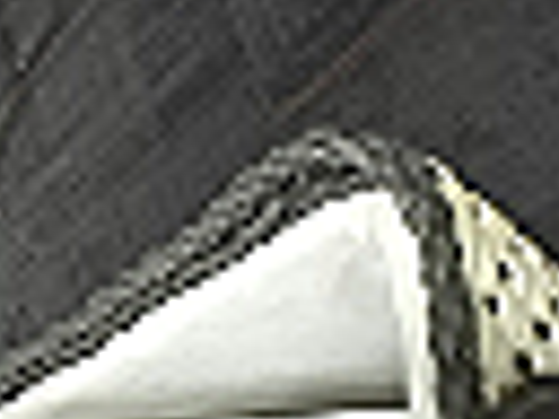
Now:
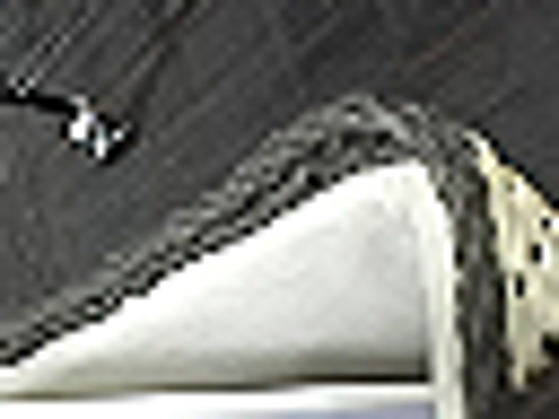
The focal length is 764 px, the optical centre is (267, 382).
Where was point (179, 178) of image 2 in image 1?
[30, 254]
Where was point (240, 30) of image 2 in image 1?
[93, 76]
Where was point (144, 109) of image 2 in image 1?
out of view
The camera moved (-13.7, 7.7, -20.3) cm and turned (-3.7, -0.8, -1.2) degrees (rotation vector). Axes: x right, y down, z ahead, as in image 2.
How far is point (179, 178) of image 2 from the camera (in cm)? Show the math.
Match in image 1: (30, 254)
Lens distortion: small
With the camera's turn undone = (30, 254) rotated by (3.7, 0.8, 1.2) degrees = (42, 198)
Disparity in x = 42 - 179 = -137 px
Pixels from centre = 42 - 267 = -225 px
Depth = (focal length × move right - pixels from centre × move ahead) / disparity = (764 × (-13.7) - (-225) × (-20.3)) / (-137) = (-10466.8 - 4567.5) / (-137) = -15034.3 / (-137) = 109.7 cm
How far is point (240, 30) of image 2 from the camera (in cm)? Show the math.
Match in image 1: (93, 76)
Lens distortion: small
With the camera's turn undone = (93, 76) rotated by (3.7, 0.8, 1.2) degrees = (106, 15)
Disparity in x = 106 - 240 = -134 px
Pixels from centre = 106 - 267 = -161 px
Depth = (focal length × move right - pixels from centre × move ahead) / disparity = (764 × (-13.7) - (-161) × (-20.3)) / (-134) = (-10466.8 - 3268.3) / (-134) = -13735.1 / (-134) = 102.5 cm
